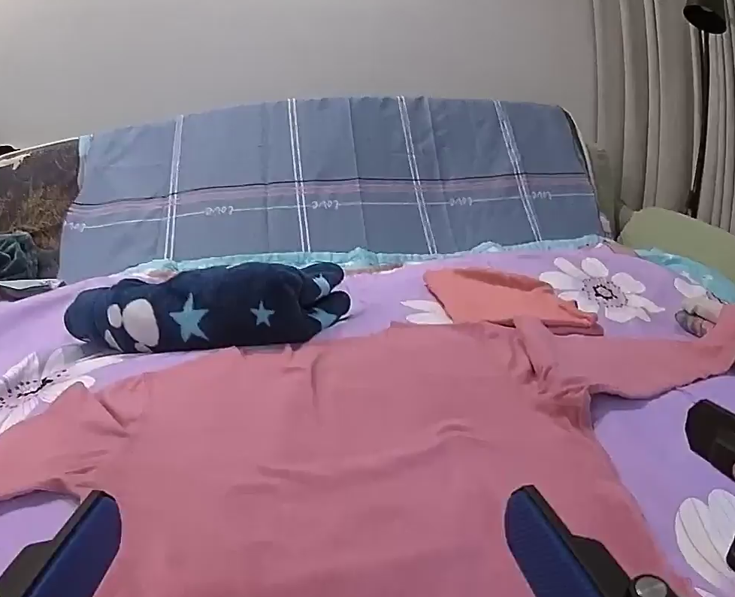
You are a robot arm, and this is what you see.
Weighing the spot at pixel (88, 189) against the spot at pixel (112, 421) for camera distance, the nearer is the spot at pixel (112, 421).
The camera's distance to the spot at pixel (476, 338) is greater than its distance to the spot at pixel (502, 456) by 0.169 metres.
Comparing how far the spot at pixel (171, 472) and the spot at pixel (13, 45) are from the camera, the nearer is the spot at pixel (171, 472).
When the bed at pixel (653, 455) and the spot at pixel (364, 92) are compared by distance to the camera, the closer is the bed at pixel (653, 455).
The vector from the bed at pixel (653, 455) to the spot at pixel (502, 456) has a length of 0.135 metres.
